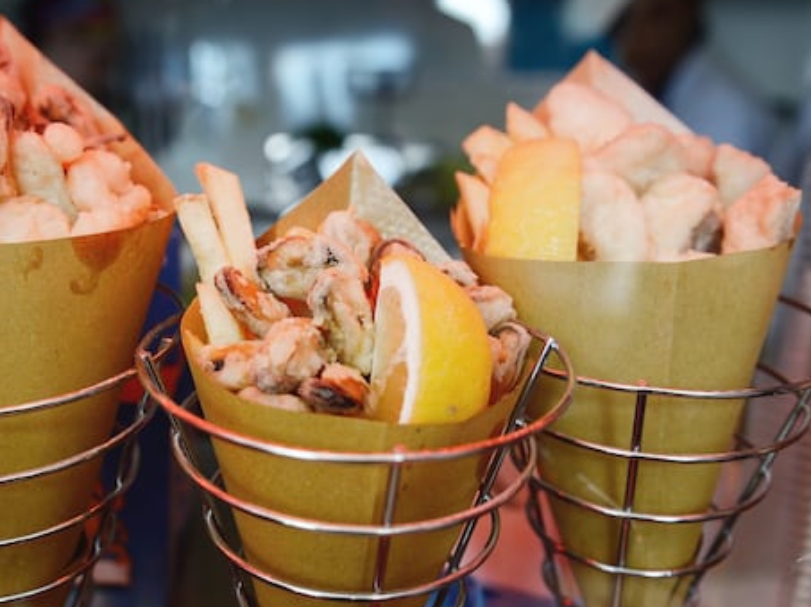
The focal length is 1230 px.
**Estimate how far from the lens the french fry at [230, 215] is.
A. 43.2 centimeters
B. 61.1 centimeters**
A

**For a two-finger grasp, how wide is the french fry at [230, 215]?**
1.2 centimeters.

